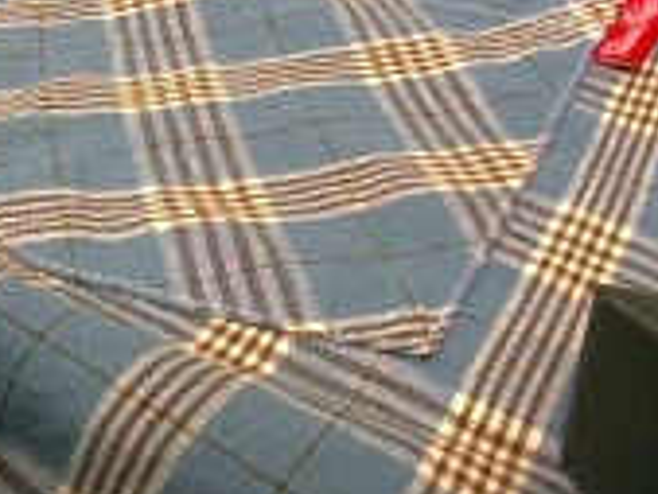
camera to the spot at pixel column 589, row 52 longer than camera to the spot at pixel column 184, row 418? (yes/no)
yes

What's the distance from my viewpoint to the chest pocket at pixel column 231, row 149 (cm)?
~17 centimetres

Tell me which of the spot at pixel column 91, row 262 and the spot at pixel column 181, row 390 sits nearer to the lens.
the spot at pixel column 181, row 390

What's the depth of the spot at pixel column 652, row 99 in this frame (cm)?
~19 centimetres

What's the range from the camera to the spot at pixel column 286, row 71 (cm)?
~18 centimetres

i need the depth for the spot at pixel column 293, row 383
I need it in cm.
~13 centimetres

Find the distance between the chest pocket at pixel column 231, row 149 and the spot at pixel column 91, row 262. I need it in cm.
~4 centimetres

